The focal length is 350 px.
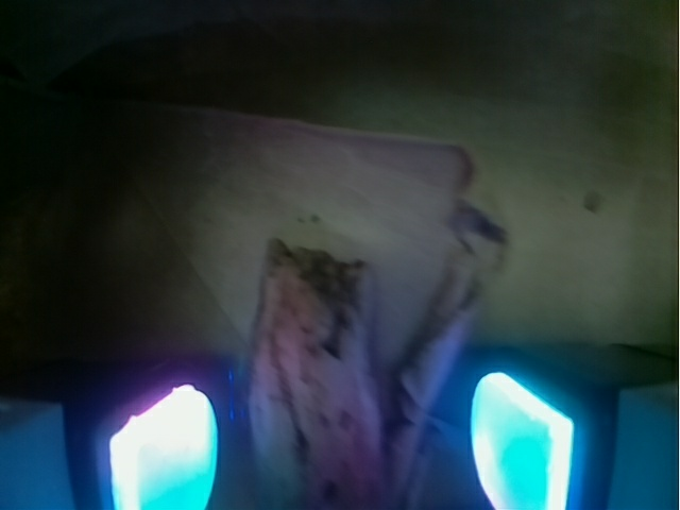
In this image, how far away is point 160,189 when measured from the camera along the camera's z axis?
0.249 feet

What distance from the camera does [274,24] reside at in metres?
0.068

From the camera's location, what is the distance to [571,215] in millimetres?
68

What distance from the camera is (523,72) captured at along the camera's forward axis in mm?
67

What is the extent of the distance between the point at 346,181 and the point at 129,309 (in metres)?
0.057

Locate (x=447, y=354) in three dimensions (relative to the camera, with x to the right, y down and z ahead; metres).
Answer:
(0.026, 0.020, 0.072)

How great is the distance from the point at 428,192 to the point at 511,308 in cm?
2.9

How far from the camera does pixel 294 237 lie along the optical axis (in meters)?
0.075

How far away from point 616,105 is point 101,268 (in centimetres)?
11.6

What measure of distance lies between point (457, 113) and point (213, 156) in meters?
0.052

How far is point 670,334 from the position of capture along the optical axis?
65 millimetres

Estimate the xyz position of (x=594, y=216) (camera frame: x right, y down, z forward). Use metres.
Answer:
(0.055, -0.009, 0.067)

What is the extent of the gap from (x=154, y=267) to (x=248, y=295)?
22 millimetres

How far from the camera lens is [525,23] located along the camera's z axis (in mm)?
64

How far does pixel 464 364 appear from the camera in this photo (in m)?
0.072

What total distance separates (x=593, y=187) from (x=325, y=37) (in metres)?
0.062

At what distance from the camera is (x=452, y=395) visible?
0.073 m

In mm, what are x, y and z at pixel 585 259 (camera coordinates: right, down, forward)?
(53, 0, 68)
